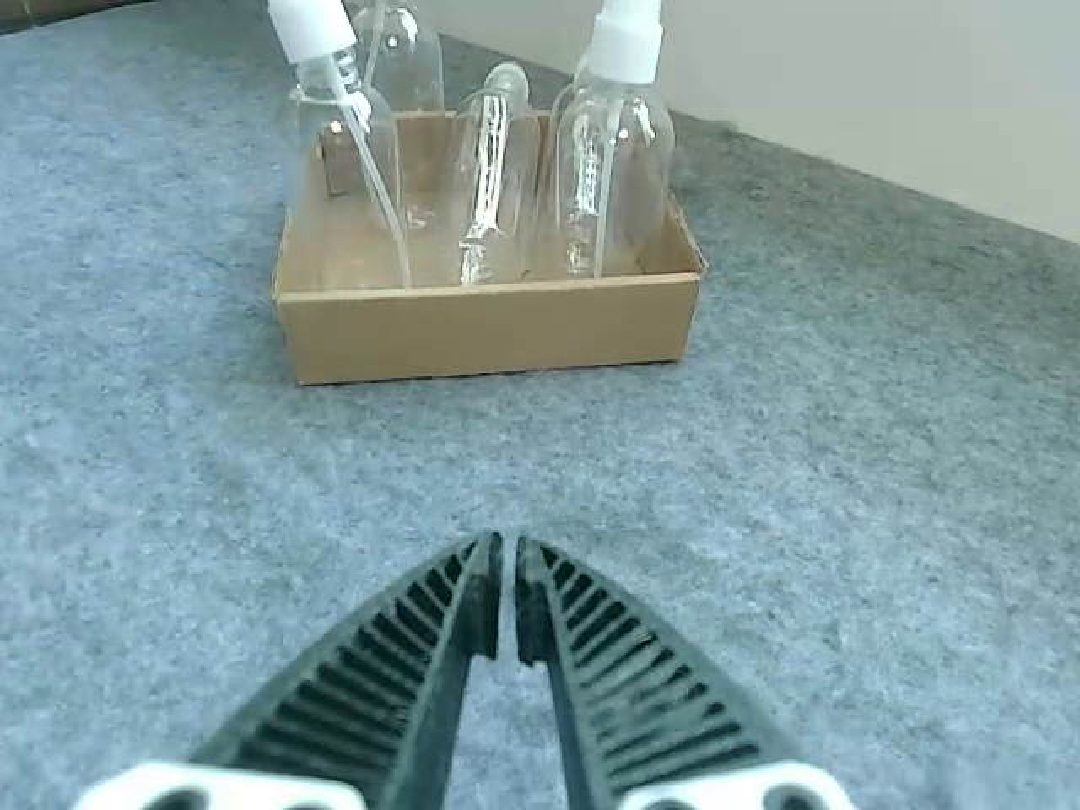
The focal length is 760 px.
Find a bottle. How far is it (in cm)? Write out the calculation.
Position in the image: (616, 134)
Edge pixels: (556, 132), (673, 144)
Span in pixels = sqrt((673 - 556)^2 + (144 - 132)^2) = 118 px
Physical span: about 4.3 cm
Depth = focal length * physical span / span in pixels = 760 * 4.3 / 118 = 27.7 cm
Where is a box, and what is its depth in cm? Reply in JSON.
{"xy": [346, 336], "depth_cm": 27.0}
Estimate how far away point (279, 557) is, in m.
0.232
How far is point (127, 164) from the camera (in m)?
0.403
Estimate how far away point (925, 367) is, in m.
0.313
